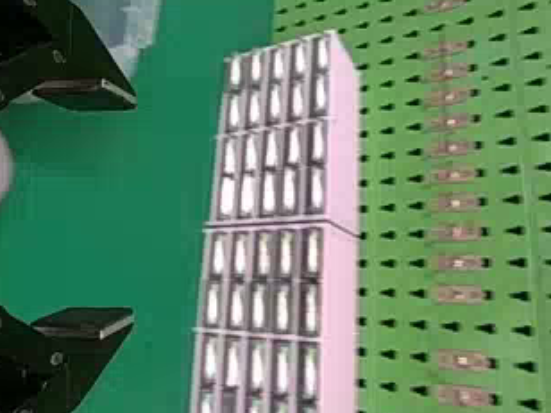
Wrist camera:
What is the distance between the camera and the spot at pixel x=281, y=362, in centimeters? It's 54.6 cm away.
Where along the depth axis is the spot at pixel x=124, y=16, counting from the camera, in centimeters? Close to 38.6 cm.
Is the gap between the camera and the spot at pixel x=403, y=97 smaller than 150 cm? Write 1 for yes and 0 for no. 1
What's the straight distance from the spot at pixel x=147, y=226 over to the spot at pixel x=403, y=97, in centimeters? approx 50.9 cm
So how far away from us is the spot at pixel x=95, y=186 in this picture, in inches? It's roughly 19.5 in from the lens.
